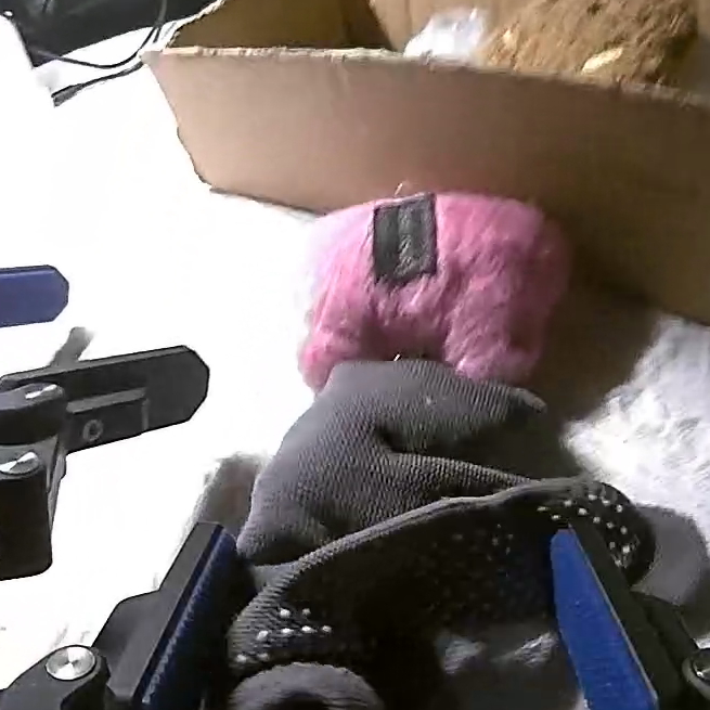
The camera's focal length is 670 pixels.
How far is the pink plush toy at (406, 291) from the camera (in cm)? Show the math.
Real span ≈ 6.4 cm
Edge pixels: (310, 294), (567, 286)
Span in the image = √((567 - 310)² + (294 - 286)²) = 257 px
Distance from the camera = focal length · real span / span in the image = 670 · 6.4 / 257 = 16.7 cm
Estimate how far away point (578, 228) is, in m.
0.166
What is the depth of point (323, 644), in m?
0.098
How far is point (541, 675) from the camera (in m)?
0.113
